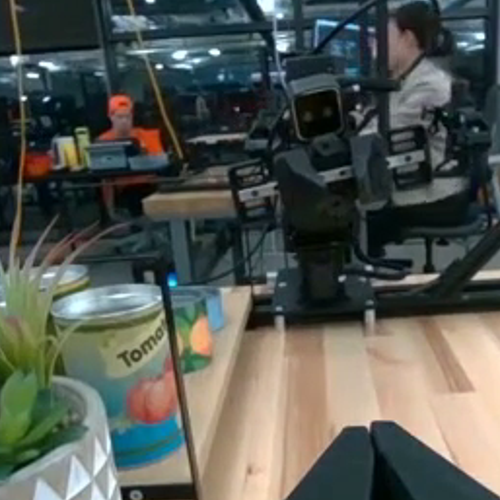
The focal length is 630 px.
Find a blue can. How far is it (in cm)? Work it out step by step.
Position in the image: (117, 351)
Edge pixels: (103, 288), (137, 466)
Size in pixels = √((137 - 103)² + (466 - 288)²) = 181 px
Actual size ≈ 11.0 cm
Depth = focal length × actual size / size in pixels = 630 × 11.0 / 181 = 38.3 cm
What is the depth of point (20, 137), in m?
3.272
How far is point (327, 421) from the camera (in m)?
0.524
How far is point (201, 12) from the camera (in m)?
3.431
